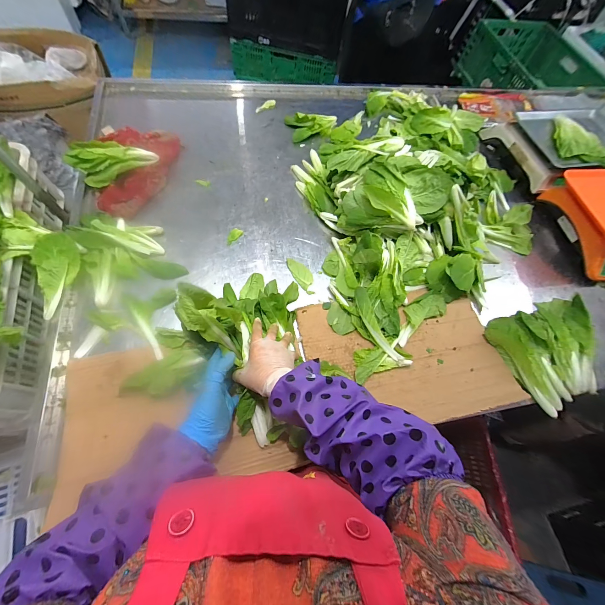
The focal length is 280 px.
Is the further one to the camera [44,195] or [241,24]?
[241,24]

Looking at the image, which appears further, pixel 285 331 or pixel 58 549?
pixel 285 331

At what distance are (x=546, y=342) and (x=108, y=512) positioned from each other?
0.77 m

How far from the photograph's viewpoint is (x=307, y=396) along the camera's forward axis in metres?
0.35

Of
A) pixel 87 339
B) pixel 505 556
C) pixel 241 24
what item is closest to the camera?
pixel 505 556

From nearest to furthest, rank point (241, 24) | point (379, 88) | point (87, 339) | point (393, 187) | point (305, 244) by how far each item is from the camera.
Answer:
point (87, 339) < point (393, 187) < point (305, 244) < point (379, 88) < point (241, 24)

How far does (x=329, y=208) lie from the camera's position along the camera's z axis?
0.71m

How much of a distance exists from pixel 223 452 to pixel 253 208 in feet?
1.83

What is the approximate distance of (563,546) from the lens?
1072mm

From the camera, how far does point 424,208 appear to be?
63.5 cm

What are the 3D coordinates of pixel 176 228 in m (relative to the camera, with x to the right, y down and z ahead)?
(-0.299, -0.176, 0.657)

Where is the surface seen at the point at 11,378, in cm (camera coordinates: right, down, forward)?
(-52.3, 13.7, 49.2)

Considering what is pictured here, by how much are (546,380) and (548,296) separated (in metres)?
0.25

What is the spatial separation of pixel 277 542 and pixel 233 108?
1.02m

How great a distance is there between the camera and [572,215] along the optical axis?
0.72 meters

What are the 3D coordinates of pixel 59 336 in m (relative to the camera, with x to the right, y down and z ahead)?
(-0.464, 0.065, 0.526)

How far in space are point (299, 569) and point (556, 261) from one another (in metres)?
0.91

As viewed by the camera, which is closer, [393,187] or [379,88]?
[393,187]

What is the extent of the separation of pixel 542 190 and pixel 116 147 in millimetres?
1104

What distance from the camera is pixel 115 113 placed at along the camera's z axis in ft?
2.56

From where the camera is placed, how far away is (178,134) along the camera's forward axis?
2.562 ft

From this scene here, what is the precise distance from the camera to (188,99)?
0.85 meters

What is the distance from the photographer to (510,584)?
0.17m
